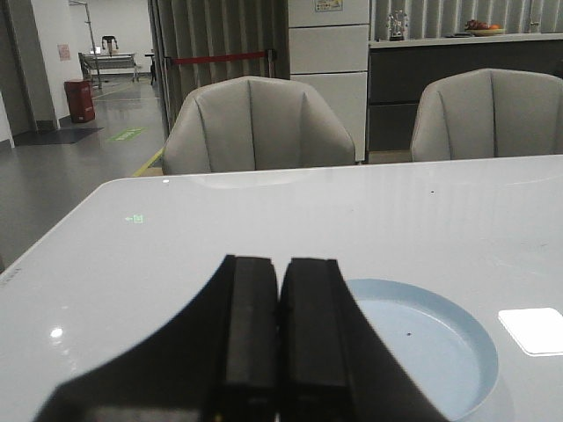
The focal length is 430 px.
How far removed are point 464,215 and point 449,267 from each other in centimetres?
16.6

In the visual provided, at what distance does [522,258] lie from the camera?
0.52 metres

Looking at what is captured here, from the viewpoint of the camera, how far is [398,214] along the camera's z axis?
668 millimetres

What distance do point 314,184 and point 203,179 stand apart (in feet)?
0.77

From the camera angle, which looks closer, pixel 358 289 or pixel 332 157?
pixel 358 289

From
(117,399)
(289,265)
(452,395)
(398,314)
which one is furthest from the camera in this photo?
(398,314)

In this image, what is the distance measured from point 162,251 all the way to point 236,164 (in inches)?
24.09

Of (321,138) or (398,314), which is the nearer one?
(398,314)

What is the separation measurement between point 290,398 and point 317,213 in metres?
0.62

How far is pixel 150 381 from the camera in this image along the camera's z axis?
0.07m

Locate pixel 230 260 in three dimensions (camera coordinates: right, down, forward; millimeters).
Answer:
(-13, 18, 111)

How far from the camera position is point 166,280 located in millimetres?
519

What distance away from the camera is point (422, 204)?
2.312 feet

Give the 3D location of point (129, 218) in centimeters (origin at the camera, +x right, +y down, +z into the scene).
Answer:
(-25.2, 4.5, 71.6)

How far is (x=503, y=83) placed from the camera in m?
1.10

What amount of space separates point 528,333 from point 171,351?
0.41m

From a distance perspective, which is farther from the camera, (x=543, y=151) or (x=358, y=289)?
(x=543, y=151)

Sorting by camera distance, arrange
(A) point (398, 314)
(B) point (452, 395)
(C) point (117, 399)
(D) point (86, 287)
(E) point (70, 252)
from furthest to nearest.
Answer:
(E) point (70, 252)
(D) point (86, 287)
(A) point (398, 314)
(B) point (452, 395)
(C) point (117, 399)

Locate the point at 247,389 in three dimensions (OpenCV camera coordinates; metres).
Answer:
(-0.006, 0.032, 0.070)

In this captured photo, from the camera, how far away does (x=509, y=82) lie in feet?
3.61

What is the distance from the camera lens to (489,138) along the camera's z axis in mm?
1107

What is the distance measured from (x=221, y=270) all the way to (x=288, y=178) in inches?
29.99

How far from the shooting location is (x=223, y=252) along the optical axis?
0.58 meters
